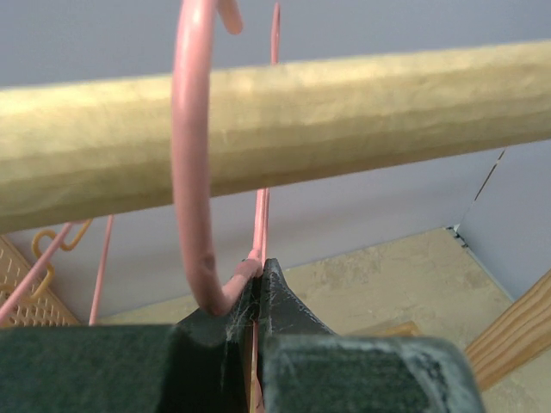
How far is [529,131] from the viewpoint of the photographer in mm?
88

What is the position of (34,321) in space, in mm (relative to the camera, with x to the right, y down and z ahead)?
(-350, 160, 472)

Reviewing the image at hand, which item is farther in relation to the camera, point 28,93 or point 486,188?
point 486,188

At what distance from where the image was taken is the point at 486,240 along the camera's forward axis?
0.772 meters

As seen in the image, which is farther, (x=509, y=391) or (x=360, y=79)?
(x=509, y=391)

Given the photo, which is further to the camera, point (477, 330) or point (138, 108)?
point (477, 330)

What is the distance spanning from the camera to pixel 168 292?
2.130 ft

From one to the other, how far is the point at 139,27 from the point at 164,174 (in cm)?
34.4

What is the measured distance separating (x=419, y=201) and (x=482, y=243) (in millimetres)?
214

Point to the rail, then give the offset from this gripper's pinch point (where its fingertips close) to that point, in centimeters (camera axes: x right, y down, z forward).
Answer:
(344, 120), offset (2.2, -4.3, -7.8)

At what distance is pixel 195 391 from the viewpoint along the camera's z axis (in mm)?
45

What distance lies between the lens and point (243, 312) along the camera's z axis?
3.43 inches

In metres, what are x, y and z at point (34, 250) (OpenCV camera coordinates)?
(-0.338, 0.057, 0.456)

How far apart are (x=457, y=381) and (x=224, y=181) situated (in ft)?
0.172

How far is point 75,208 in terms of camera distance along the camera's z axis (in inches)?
2.53

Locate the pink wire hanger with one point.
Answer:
(191, 172)

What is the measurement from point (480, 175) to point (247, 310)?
779 millimetres

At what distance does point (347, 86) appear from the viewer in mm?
70

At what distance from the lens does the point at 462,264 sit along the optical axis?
73.9 centimetres
